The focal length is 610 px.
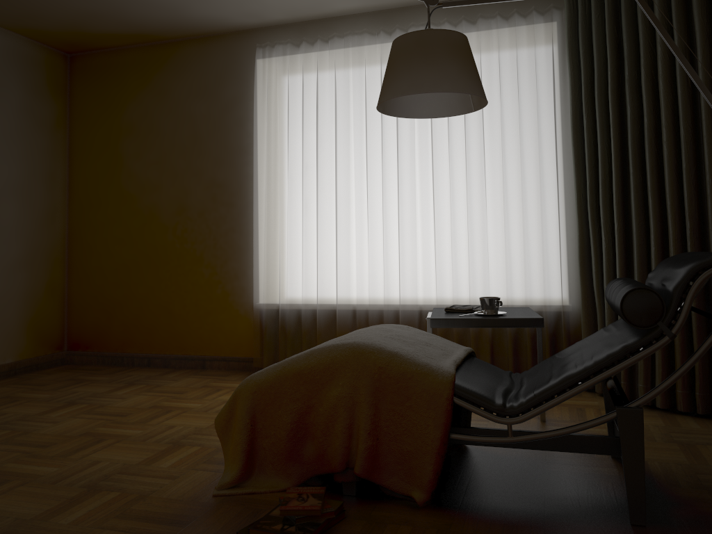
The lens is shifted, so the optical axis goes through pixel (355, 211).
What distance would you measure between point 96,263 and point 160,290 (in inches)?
24.2

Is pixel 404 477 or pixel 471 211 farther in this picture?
pixel 471 211

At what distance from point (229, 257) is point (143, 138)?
3.89 ft

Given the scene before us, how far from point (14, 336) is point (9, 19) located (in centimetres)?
222

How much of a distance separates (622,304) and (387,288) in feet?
7.10

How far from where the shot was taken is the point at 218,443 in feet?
8.81

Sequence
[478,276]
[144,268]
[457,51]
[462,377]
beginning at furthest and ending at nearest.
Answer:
[144,268] → [478,276] → [457,51] → [462,377]

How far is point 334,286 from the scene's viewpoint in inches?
162

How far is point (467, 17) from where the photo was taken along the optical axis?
4.01m

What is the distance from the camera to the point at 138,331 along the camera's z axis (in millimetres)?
4640

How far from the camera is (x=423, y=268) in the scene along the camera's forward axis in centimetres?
393

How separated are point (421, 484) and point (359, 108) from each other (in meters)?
2.66

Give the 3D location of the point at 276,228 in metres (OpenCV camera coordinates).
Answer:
(-0.55, 0.12, 4.27)

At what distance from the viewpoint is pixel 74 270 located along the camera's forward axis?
4851mm

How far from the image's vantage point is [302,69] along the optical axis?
14.0 ft

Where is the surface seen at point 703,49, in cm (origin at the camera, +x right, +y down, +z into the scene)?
(165, -77, 292)

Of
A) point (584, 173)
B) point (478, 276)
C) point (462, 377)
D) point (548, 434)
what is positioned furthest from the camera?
point (478, 276)

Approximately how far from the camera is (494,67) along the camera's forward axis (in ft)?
12.7

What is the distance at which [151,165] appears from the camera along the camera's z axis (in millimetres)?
4689

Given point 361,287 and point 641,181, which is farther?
point 361,287

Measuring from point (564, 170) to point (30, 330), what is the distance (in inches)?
154

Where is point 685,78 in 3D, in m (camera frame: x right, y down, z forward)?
(1.61, -0.65, 3.00)
